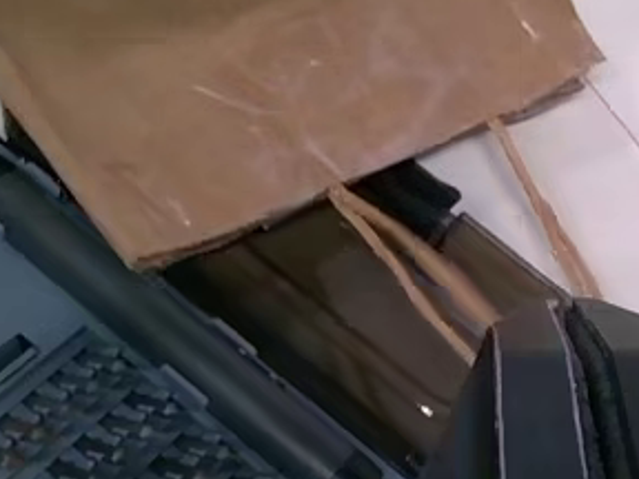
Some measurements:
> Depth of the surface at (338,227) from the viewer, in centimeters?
Maybe 27.8 cm.
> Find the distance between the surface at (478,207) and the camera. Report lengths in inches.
That's 12.0 in.
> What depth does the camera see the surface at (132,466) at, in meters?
Estimated at 0.209 m.
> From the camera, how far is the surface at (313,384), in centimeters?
Around 24.2 cm.
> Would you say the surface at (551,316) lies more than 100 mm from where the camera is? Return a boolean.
False
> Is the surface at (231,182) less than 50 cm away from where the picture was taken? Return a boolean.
True
